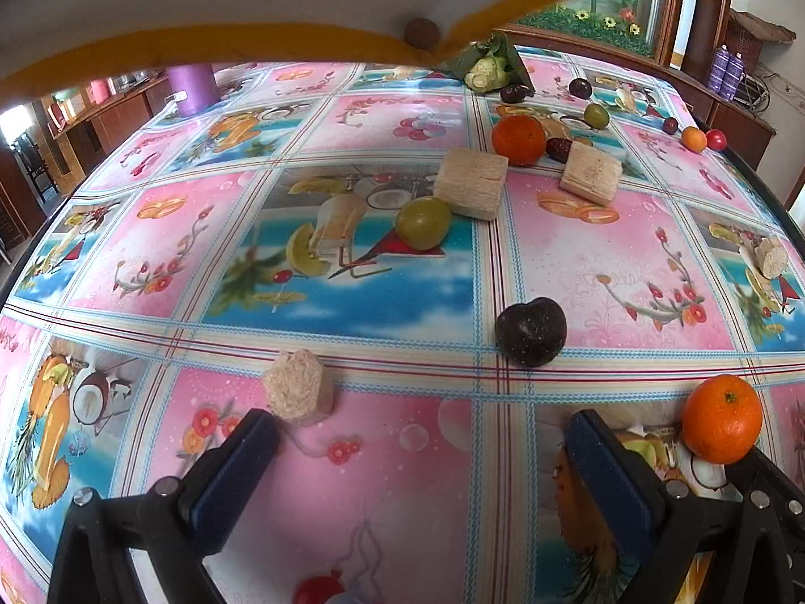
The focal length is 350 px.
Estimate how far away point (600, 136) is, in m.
0.257
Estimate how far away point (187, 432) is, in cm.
10.8
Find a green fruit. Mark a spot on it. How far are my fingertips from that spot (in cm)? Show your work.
Where the fingertips would meet: at (420, 402), depth ~ 13.1 cm
Green fruit: at (424, 222), depth ~ 14.9 cm
Ahead = object depth - fingertip depth = 14.9 - 13.1 = 1.8 cm
Right of the fingertips ~ 0.2 cm
Down from the fingertips ~ -7.4 cm
Straight-line distance = sqrt(ahead**2 + right**2 + down**2) = sqrt(1.8**2 + 0.2**2 + (-7.4)**2) = 7.6 cm
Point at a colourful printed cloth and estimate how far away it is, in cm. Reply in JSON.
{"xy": [232, 237], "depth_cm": 17.3}
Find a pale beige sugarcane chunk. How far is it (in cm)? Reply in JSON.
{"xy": [471, 178], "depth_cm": 14.8}
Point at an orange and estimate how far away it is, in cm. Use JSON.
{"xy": [518, 137], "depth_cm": 18.9}
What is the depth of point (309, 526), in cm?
9.2
